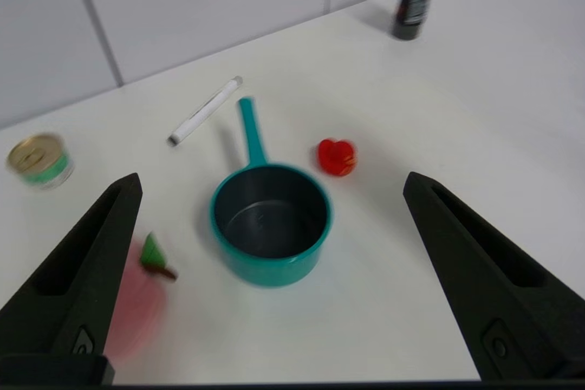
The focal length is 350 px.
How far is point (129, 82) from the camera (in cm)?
56.1
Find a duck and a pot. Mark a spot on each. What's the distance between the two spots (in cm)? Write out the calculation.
Duck: at (337, 157), depth ≈ 39.6 cm
Pot: at (271, 223), depth ≈ 37.6 cm
Gap across the image ≈ 10.5 cm
Depth gap = 39.6 − 37.6 = 2.0 cm
Distance = √(gap across the image² + depth gap²) = √(10.5² + 2.0²) = 10.7 cm
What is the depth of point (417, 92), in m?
0.500
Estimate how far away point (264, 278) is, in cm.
31.6
